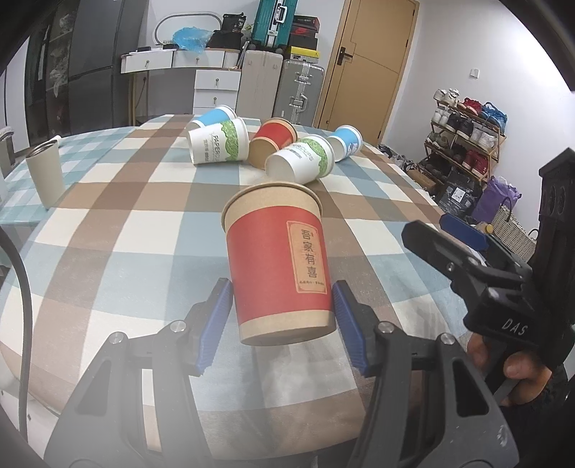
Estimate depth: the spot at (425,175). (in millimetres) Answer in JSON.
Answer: {"value_mm": 1921}
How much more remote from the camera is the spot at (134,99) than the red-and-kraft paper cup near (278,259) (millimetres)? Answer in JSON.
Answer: {"value_mm": 1509}
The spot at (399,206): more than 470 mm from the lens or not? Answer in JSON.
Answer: {"value": false}
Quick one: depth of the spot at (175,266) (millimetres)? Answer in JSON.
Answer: {"value_mm": 191}
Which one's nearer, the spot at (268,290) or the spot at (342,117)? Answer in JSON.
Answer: {"value": "spot at (268,290)"}
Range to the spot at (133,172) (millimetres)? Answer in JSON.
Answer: {"value_mm": 308}
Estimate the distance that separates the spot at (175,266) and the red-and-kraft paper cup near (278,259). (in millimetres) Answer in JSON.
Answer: {"value_mm": 125}
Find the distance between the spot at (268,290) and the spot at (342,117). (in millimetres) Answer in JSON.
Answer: {"value_mm": 2910}
